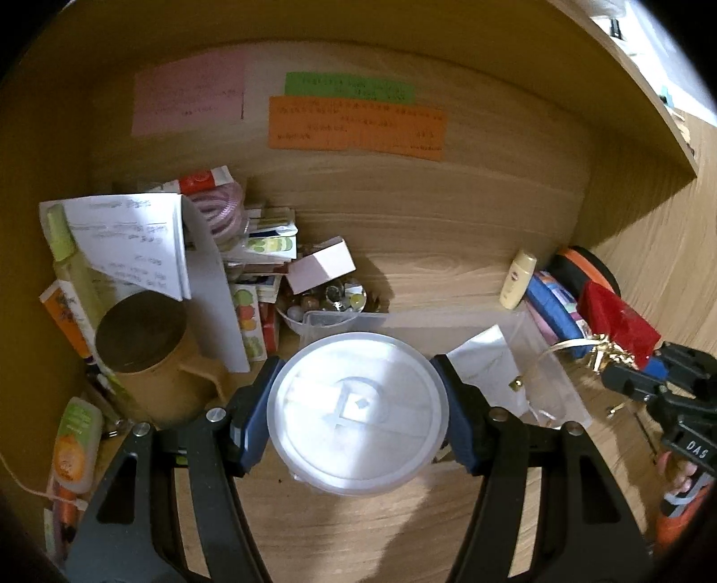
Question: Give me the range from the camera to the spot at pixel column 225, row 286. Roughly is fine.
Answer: 8in.

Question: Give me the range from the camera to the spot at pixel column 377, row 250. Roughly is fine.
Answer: 14in.

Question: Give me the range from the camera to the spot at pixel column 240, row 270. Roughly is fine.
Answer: 9in.

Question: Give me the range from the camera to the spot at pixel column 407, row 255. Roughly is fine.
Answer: 15in.

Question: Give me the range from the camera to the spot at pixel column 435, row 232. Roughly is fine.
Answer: 14in.

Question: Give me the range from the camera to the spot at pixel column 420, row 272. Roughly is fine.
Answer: 16in.

